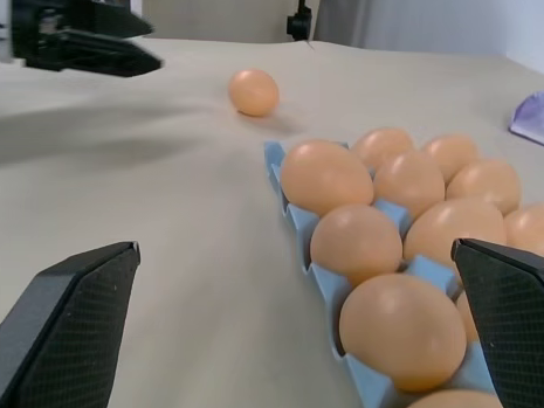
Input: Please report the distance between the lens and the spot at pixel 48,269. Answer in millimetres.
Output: 79 mm
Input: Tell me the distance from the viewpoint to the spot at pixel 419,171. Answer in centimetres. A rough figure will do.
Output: 25 cm
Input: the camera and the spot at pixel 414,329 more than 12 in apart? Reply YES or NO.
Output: NO
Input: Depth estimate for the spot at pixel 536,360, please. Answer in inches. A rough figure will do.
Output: 3 in
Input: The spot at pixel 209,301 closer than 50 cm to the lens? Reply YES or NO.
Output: YES
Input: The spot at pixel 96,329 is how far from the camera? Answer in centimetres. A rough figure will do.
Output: 8 cm
